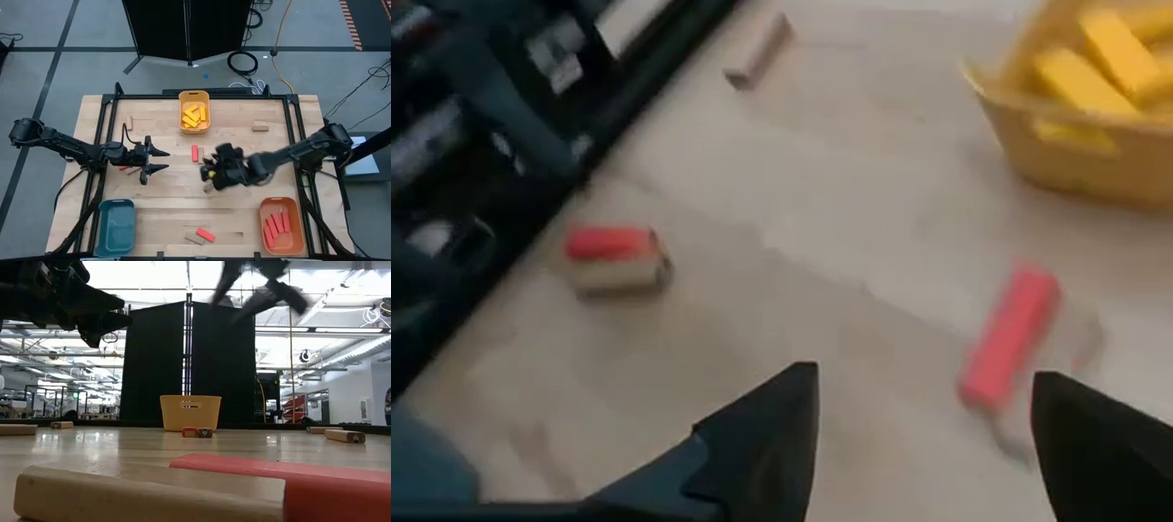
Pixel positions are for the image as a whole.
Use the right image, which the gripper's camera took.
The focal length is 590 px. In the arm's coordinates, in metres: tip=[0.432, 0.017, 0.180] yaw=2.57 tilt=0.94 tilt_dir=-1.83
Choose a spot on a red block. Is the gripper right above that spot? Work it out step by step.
Red block: pixel (1008, 337)
Where the gripper would land: (1059, 520)
Offset right in the picture ~ -0.011 m
Offset up in the picture ~ 0.088 m
Picture right, in the arm's axes = (cos(yaw), sin(yaw)) = (cos(2.57), sin(2.57)) = (-0.841, 0.541)
Picture up, in the arm's axes = (-sin(yaw), cos(yaw)) = (-0.541, -0.841)
Move = offset right * picture right + offset up * picture up = -0.011 * (-0.841, 0.541) + 0.088 * (-0.541, -0.841) = (-0.038, -0.080) m
New position = tip + move = (0.432, 0.017) + (-0.038, -0.080) = (0.394, -0.063) m
Length of the move = sqrt((-0.038)**2 + (-0.080)**2) = 0.089 m
Lined up (within 0.02 m)? 0.089 >= 0.02, so no
